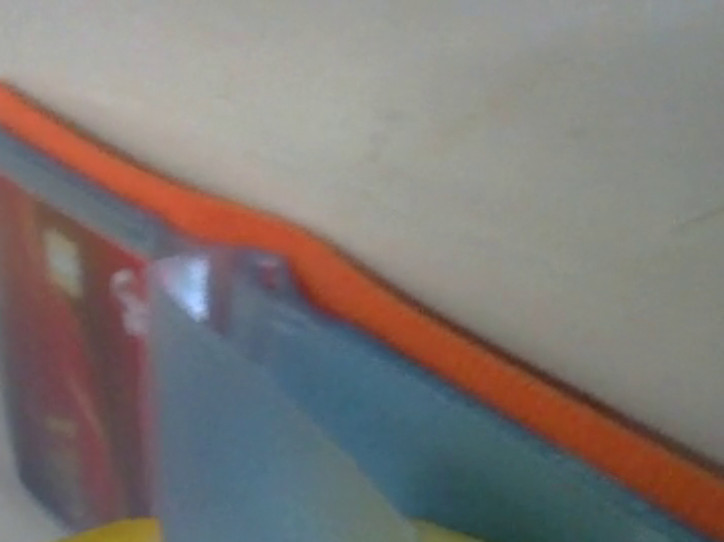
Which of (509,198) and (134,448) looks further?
(134,448)

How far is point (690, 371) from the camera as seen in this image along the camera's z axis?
8.0 cm

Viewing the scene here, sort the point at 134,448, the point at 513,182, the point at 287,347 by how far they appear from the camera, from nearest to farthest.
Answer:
1. the point at 513,182
2. the point at 287,347
3. the point at 134,448

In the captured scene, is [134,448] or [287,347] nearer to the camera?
[287,347]

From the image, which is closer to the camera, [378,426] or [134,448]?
[378,426]

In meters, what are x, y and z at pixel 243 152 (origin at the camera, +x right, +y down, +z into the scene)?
(-0.016, -0.016, 0.104)

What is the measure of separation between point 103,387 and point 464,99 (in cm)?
8.7

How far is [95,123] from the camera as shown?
0.122 meters

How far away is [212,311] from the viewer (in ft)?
0.355

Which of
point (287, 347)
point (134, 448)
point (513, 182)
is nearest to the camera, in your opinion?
point (513, 182)

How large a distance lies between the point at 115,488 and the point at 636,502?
0.101 meters

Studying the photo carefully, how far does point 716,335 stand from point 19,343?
129 mm

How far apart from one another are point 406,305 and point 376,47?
30 mm

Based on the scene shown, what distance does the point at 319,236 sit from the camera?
4.03 inches

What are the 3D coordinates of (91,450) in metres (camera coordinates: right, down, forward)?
(-0.053, 0.035, 0.149)

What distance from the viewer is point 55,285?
0.445ft

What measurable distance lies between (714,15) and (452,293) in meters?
0.039

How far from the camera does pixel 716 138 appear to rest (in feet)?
0.230

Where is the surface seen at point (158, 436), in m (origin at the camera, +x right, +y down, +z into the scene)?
(-0.033, 0.027, 0.127)

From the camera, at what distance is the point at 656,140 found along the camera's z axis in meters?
0.073

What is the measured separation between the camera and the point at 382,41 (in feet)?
0.280

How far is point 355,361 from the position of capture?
98mm
